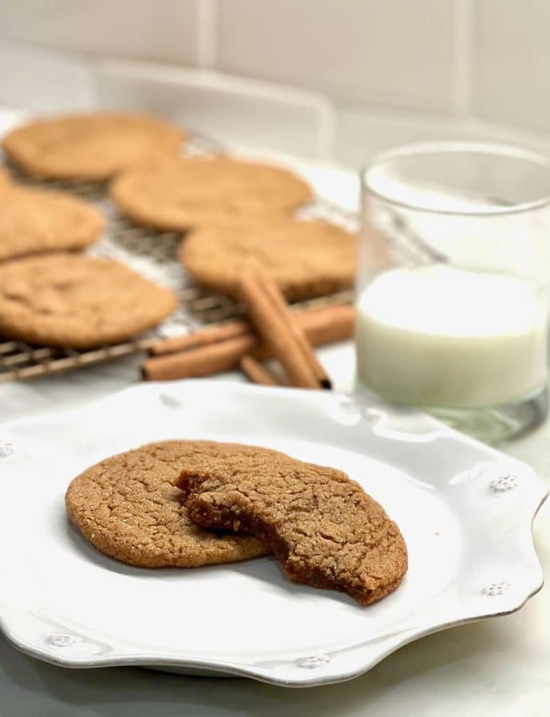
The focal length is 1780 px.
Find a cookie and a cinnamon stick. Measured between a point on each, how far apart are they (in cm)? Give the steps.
Cookie: at (302, 520), depth ~ 58.2 cm
Cinnamon stick: at (249, 344), depth ~ 75.1 cm
Difference in the image plane ~ 6.2 cm
Depth difference = 75.1 - 58.2 = 16.9 cm
Distance = sqrt(difference in the image plane**2 + depth difference**2) = sqrt(6.2**2 + 16.9**2) = 18.0 cm
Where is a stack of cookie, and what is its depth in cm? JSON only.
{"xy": [237, 515], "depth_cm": 58.5}
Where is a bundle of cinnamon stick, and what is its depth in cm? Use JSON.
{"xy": [257, 340], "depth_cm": 75.3}
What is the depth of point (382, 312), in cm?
68.9
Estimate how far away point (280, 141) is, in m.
1.023
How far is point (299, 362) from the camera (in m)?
0.726
